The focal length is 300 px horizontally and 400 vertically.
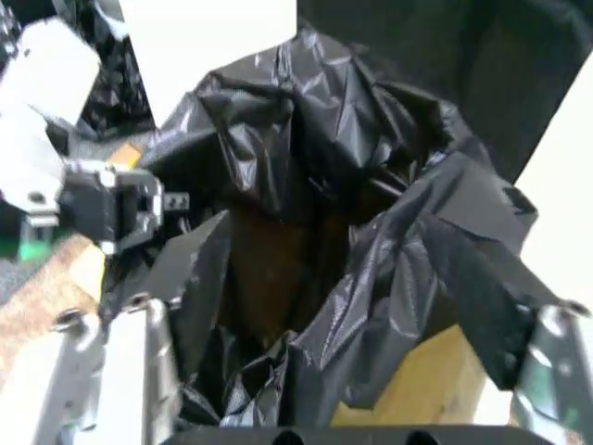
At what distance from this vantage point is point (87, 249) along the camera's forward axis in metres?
0.633

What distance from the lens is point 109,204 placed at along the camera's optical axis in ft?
0.700

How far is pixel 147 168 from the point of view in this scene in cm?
23.4

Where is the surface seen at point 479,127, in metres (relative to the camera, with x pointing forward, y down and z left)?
(0.321, -0.078, -0.201)

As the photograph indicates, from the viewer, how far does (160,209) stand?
0.764ft

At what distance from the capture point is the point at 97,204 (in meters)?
0.213

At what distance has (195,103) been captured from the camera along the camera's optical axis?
0.783 ft

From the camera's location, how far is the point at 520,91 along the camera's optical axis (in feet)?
0.934

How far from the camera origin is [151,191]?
229 mm

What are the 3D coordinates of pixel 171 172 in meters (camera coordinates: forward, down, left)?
(0.243, -0.031, 0.097)

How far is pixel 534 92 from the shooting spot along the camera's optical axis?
0.278m

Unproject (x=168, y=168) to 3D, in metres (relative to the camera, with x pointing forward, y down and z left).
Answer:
(0.238, -0.033, 0.098)
